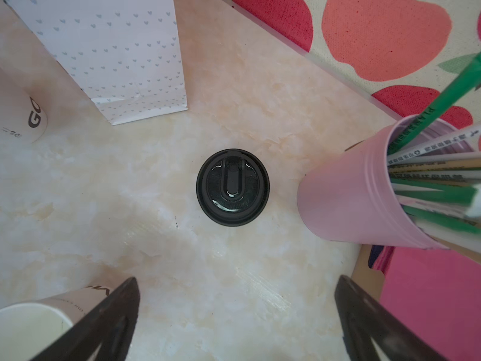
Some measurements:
the pink tumbler at (348,200) L/R = right
axial distance tip to the pink tumbler at (348,200) = 11.7 centimeters
